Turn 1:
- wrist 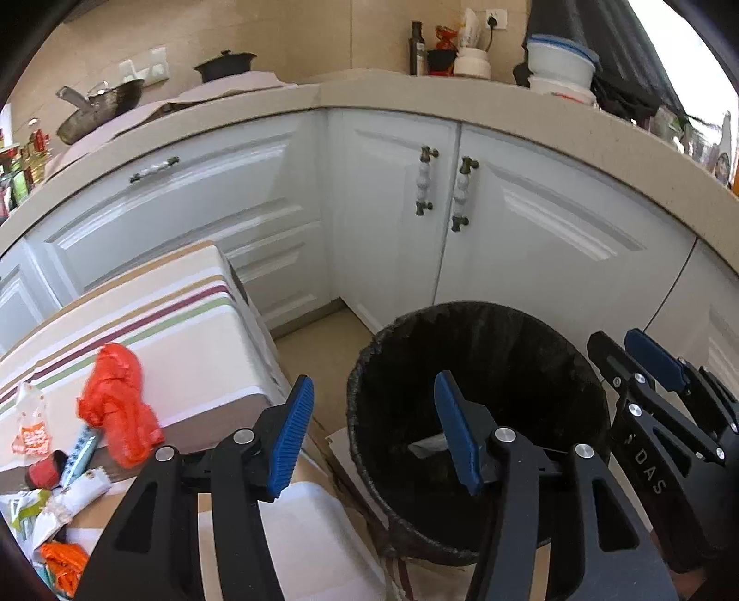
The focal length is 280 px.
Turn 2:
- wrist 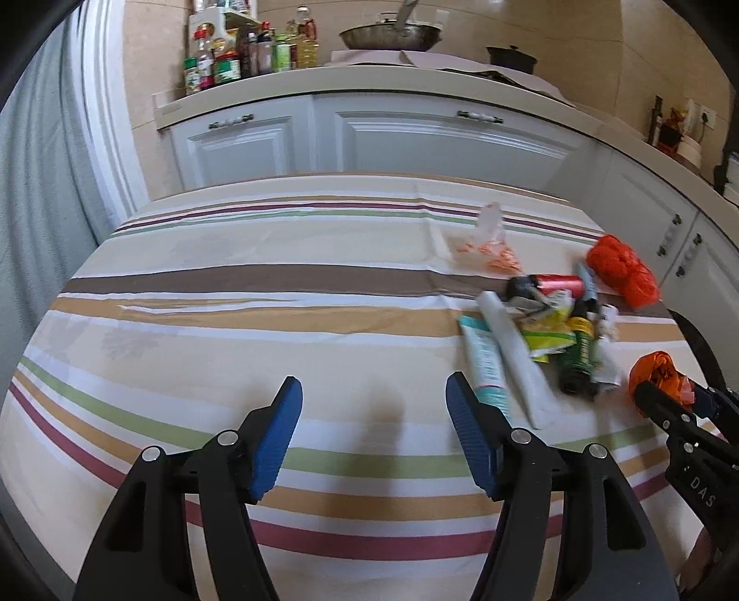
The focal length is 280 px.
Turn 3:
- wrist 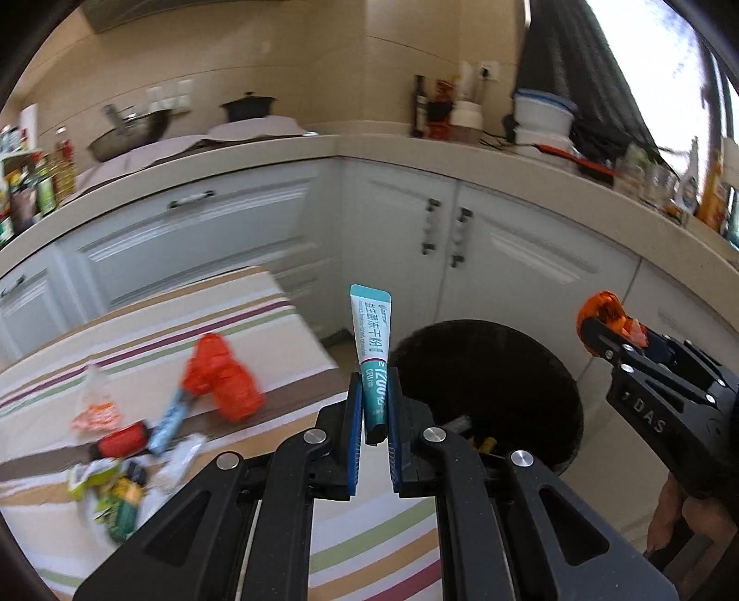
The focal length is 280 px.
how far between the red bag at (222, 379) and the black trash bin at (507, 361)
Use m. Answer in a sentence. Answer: The black trash bin at (507, 361) lies at a distance from the red bag at (222, 379) of about 0.401 m.
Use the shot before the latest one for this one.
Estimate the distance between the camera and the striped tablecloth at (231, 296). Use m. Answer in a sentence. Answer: The range from the camera to the striped tablecloth at (231, 296) is 0.197 m.
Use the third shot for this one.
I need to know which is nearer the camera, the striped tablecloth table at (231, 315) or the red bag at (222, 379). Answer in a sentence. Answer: Of the striped tablecloth table at (231, 315) and the red bag at (222, 379), the lower depth value goes to the red bag.
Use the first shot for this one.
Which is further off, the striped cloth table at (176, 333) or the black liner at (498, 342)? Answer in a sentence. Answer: Of the striped cloth table at (176, 333) and the black liner at (498, 342), the one farther from the camera is the black liner.
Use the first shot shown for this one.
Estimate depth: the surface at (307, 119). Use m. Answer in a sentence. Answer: From where the picture was taken, the surface at (307, 119) is about 0.549 m away.
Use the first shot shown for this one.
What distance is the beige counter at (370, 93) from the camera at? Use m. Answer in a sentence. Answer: The camera is separated from the beige counter at (370, 93) by 0.399 m.
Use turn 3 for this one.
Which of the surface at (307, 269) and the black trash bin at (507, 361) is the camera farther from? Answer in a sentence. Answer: Of the surface at (307, 269) and the black trash bin at (507, 361), the one farther from the camera is the surface at (307, 269).
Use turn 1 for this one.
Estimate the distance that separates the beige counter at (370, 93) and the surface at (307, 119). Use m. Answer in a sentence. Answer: The beige counter at (370, 93) and the surface at (307, 119) sit about 0.221 m from each other.
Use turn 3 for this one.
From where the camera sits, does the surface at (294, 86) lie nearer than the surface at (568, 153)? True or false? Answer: False.
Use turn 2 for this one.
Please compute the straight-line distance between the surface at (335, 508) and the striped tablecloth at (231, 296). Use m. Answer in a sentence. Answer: A straight line from the surface at (335, 508) to the striped tablecloth at (231, 296) would be 0.164 m long.
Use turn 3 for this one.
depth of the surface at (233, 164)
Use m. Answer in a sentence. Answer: The distance from the camera to the surface at (233, 164) is 0.539 m.
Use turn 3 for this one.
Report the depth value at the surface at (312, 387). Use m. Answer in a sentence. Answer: The photo places the surface at (312, 387) at a depth of 0.230 m.
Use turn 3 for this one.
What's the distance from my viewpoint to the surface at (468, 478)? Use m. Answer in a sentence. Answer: The distance from the camera to the surface at (468, 478) is 0.060 m.
